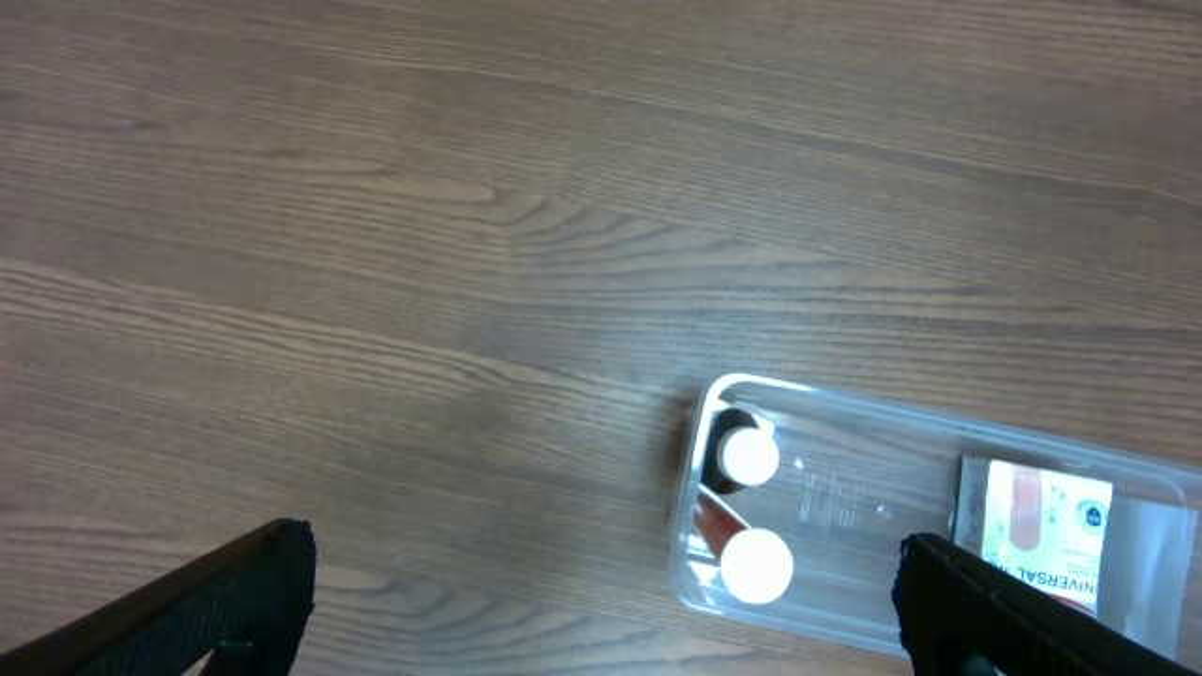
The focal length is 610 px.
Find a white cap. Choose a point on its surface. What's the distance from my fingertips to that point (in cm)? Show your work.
Where the fingertips would meet: pixel (598, 555), depth: about 9.5 cm
White cap: pixel (757, 556), depth: about 28.7 cm
Forward = object depth - fingertip depth = 28.7 - 9.5 = 19.2 cm
Right of the fingertips: about 7.3 cm
Down from the fingertips: about 6.9 cm
Total distance = sqrt(forward^2 + right^2 + down^2) = sqrt(19.2^2 + 7.3^2 + 6.9^2) = 21.7 cm
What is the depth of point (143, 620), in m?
0.063
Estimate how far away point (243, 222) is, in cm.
43.8
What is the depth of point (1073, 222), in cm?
46.2
